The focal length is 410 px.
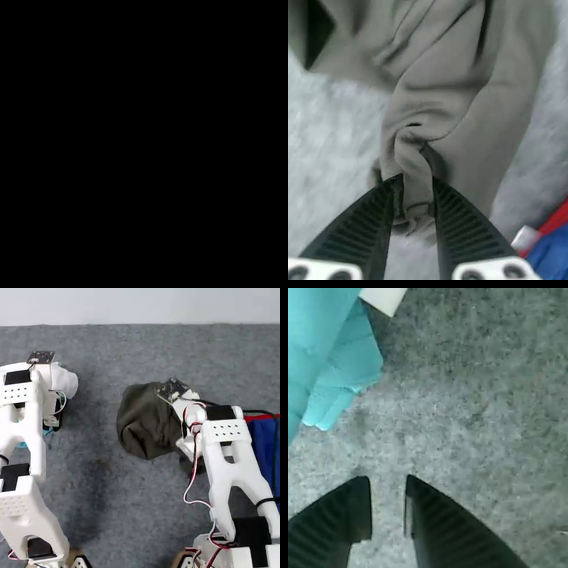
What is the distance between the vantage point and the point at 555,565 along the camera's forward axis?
191 millimetres

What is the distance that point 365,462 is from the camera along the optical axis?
16.5cm

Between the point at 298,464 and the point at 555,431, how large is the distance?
0.103 metres

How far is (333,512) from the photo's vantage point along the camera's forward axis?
0.113 meters

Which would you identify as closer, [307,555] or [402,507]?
[307,555]

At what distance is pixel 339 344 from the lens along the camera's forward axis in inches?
4.73

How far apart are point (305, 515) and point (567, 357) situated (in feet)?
0.354

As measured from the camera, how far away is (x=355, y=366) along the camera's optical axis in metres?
0.128

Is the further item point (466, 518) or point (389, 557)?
point (389, 557)

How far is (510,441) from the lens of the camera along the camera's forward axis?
0.167 metres

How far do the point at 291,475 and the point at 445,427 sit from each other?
0.215 ft

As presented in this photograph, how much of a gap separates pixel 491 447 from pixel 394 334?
59mm

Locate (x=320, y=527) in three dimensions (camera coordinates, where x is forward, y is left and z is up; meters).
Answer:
(0.106, 0.028, -0.026)

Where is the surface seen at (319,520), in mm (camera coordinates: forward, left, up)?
(108, 29, -25)

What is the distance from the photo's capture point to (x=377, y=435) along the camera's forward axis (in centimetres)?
16.1

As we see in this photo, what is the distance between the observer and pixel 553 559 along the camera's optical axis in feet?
0.623

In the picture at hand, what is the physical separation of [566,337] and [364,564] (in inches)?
4.96

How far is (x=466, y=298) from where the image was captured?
0.478 ft

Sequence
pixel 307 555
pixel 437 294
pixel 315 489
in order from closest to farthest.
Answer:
pixel 307 555 < pixel 437 294 < pixel 315 489

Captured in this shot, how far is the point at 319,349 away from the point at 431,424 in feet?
0.231

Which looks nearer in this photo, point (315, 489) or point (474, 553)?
point (474, 553)

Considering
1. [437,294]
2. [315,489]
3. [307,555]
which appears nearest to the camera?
[307,555]

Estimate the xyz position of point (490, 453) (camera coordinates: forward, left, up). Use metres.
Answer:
(0.168, -0.025, -0.010)
